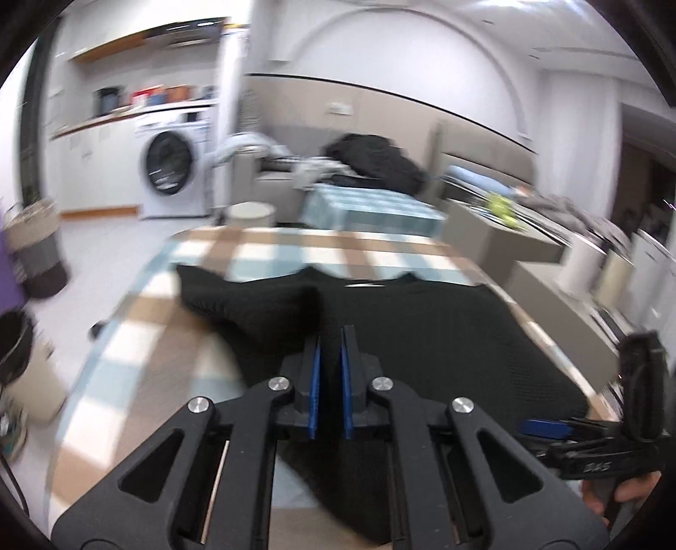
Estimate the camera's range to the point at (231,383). Roughly 248mm.
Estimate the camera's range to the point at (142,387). Roughly 214mm.
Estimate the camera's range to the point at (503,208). Roughly 994mm.
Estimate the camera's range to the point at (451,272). Roughly 574mm.
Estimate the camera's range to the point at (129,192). Roughly 1809mm.
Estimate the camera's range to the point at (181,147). Roughly 1691mm.
